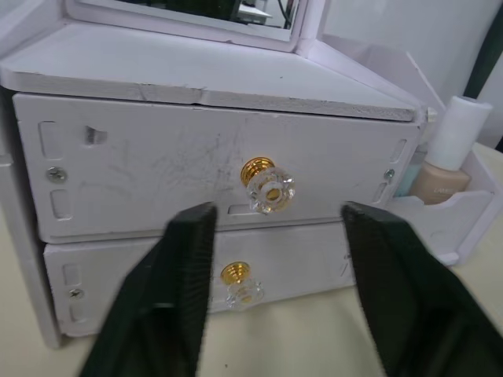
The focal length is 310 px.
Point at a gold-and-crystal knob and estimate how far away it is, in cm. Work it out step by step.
Pixel: (269, 186)
Endpoints: (259, 157), (278, 210)
Apparent size = √((278 - 259)² + (210 - 157)²) = 56 px
Physical size ≈ 2.2 cm
Depth = focal length × physical size / apparent size = 310 × 2.2 / 56 = 12.2 cm
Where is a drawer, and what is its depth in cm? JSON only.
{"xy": [138, 162], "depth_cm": 10.7}
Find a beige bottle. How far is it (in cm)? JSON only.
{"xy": [441, 178], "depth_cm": 20.4}
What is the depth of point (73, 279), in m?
0.124
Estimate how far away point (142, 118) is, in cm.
10.0
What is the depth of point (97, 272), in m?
0.126
